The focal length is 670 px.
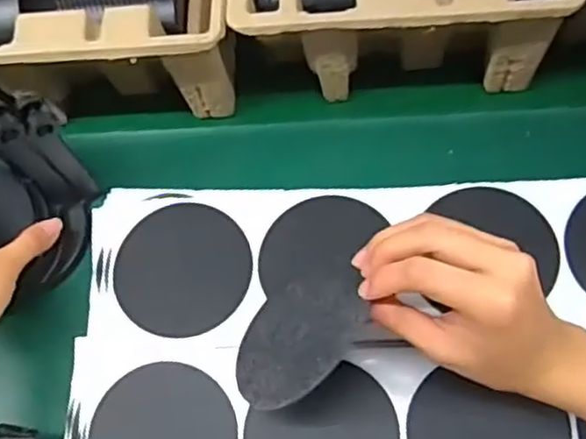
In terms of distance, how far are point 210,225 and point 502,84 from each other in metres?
0.245

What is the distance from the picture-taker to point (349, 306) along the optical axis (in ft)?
1.136

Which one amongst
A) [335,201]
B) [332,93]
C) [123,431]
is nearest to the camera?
[123,431]

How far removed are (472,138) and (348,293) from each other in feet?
0.695

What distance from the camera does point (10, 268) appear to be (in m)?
0.435

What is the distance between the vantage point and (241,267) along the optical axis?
45.4 cm

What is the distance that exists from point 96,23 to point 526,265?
31.8 centimetres

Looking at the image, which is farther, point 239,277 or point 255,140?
point 255,140

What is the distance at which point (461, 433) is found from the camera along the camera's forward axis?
39.8 centimetres

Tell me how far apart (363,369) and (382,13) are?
22.6cm

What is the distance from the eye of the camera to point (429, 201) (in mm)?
453

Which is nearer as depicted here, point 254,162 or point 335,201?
point 335,201

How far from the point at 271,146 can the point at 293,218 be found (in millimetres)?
112

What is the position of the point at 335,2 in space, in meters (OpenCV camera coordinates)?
(0.029, -0.146, 0.469)

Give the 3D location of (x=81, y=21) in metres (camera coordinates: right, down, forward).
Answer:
(-0.140, -0.130, 0.460)

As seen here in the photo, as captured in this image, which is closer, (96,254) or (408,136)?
(96,254)

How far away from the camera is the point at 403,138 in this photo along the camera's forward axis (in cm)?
53.1

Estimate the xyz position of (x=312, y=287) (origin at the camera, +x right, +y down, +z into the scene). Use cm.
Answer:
(1.1, 4.0, 38.4)

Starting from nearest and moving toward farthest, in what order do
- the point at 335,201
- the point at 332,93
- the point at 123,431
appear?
the point at 123,431
the point at 335,201
the point at 332,93

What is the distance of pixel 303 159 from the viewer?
0.558 metres

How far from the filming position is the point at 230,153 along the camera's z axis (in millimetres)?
559

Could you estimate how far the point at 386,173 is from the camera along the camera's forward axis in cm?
54.4

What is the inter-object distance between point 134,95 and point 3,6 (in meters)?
0.114
